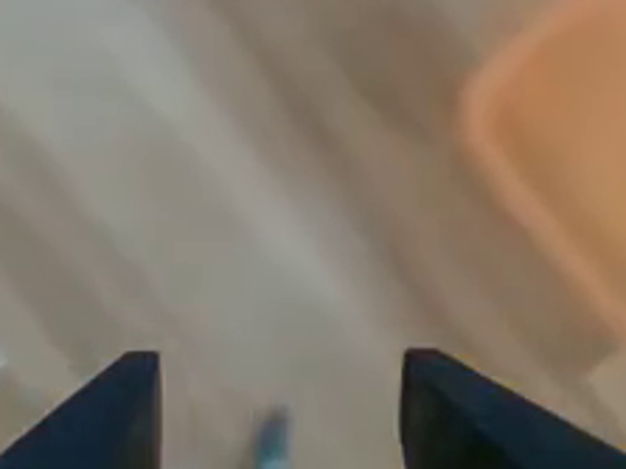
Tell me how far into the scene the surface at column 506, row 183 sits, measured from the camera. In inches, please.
About 10.5 inches from the camera.
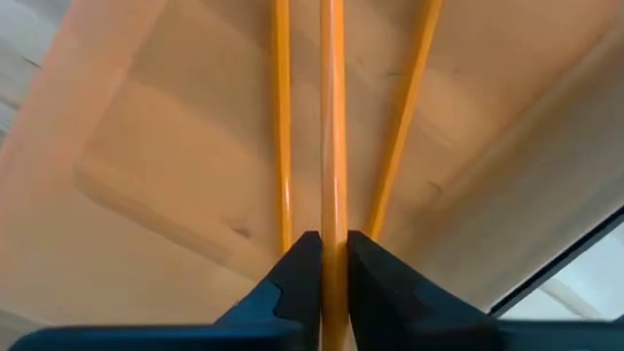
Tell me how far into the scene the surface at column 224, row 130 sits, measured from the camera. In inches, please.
About 7.1 inches from the camera.
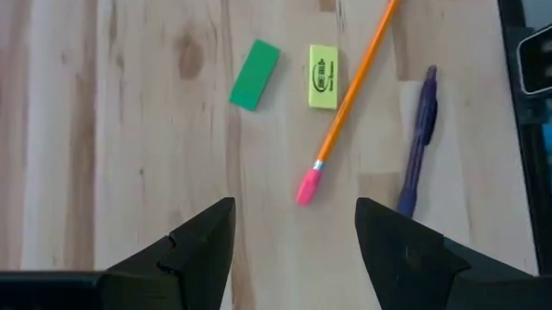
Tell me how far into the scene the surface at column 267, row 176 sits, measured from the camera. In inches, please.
About 8.4 inches from the camera.
